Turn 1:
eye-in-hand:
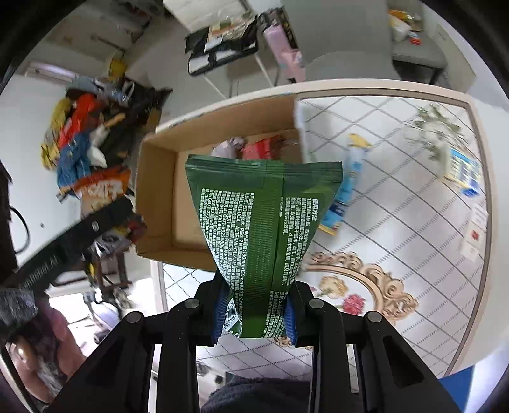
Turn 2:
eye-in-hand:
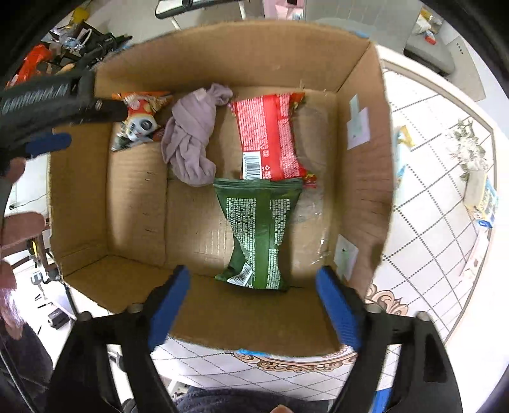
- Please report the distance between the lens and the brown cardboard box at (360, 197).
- Approx. 0.140 m.
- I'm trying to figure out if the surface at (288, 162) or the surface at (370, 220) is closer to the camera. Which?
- The surface at (370, 220).
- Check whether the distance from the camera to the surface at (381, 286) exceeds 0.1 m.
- Yes.
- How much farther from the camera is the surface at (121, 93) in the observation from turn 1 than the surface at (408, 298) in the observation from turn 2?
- 1.096 m.
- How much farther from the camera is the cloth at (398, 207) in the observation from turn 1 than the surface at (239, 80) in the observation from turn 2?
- 0.086 m.
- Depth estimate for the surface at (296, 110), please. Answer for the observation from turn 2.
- Approx. 0.190 m.
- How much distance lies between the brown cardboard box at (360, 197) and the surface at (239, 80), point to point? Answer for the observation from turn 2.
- Approx. 0.173 m.
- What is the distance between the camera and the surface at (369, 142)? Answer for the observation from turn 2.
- Approx. 0.120 m.
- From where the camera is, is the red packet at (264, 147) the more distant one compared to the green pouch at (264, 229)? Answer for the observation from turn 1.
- Yes.
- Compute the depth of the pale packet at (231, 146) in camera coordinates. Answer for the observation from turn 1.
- Approx. 0.349 m.
